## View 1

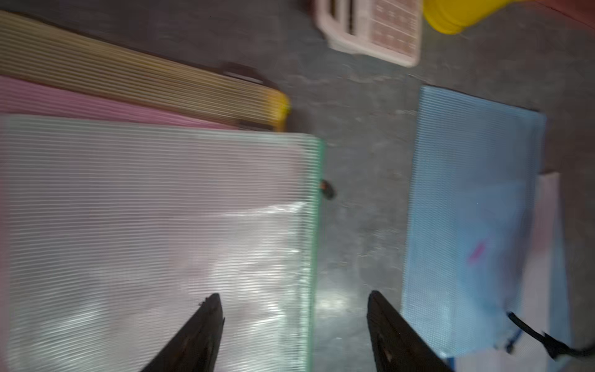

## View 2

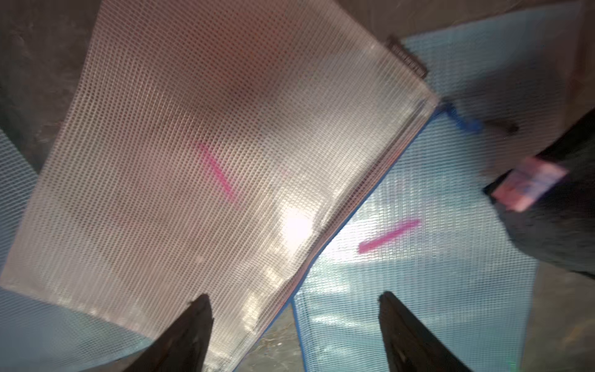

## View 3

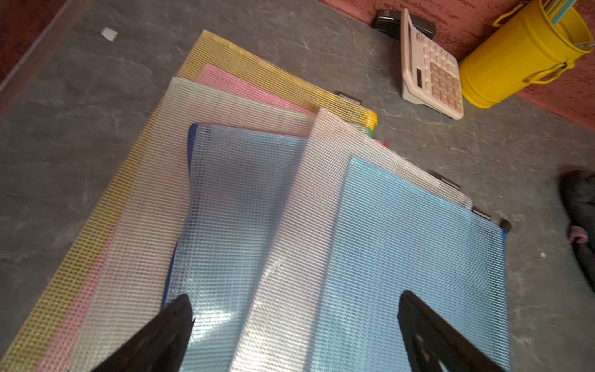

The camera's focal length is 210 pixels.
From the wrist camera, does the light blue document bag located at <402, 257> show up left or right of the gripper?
right
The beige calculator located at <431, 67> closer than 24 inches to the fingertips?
yep
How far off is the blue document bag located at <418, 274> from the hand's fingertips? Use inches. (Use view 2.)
6.5 inches
